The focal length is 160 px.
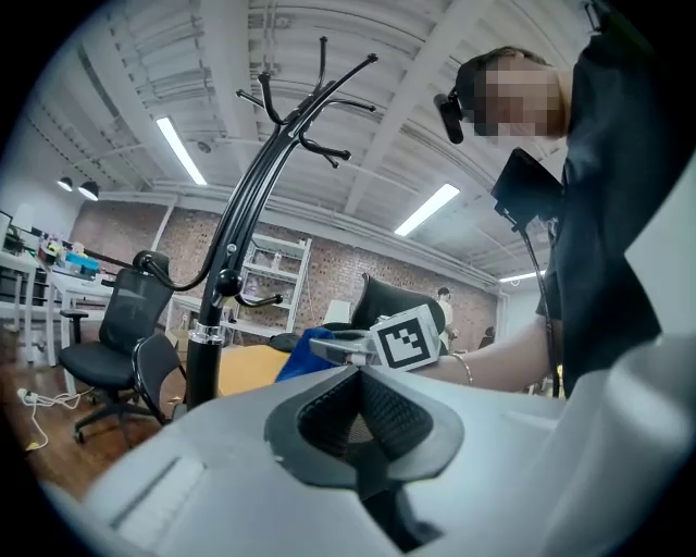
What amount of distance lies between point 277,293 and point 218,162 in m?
2.529

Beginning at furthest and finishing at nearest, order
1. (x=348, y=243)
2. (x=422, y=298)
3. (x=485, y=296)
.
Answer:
(x=485, y=296)
(x=348, y=243)
(x=422, y=298)

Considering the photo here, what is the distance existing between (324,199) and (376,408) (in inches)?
128.73

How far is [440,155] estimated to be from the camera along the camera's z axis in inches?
58.73

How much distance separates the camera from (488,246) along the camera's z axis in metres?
2.826

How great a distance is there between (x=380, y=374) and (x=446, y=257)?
375.6 centimetres

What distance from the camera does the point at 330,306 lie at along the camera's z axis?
99.1 cm

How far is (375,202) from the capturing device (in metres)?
2.626

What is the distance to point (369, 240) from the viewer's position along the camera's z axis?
3.263 m

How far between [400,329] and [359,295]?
2950mm

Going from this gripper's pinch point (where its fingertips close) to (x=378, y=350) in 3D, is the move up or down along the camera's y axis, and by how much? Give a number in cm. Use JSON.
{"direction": "down", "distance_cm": 2.7}

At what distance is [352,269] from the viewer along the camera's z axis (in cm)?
316.7

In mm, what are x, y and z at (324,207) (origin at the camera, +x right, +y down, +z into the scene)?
(-562, -1501, 2998)

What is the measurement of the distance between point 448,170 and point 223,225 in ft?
8.143

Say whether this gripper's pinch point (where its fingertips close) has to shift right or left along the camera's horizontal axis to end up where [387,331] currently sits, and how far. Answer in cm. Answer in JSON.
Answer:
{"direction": "right", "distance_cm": 3.3}

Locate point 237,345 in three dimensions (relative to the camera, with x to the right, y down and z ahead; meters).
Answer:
(-1.981, 1.046, 2.377)

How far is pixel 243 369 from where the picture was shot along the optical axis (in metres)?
0.573

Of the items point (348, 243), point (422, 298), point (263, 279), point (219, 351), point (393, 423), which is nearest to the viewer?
point (393, 423)

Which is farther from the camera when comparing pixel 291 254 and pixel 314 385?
pixel 291 254

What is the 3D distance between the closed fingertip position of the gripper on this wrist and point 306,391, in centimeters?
4.8

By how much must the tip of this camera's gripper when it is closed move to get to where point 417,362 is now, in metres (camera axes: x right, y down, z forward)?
(0.067, 0.039, 0.066)

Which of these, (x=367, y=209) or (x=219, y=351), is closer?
(x=219, y=351)

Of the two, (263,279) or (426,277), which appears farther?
(426,277)

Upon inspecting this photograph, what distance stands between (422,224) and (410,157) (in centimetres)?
145.6

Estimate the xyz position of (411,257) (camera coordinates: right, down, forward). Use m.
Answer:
(1.266, -0.590, 3.451)

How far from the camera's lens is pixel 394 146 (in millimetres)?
1588

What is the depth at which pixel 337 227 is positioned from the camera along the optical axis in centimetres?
312.8
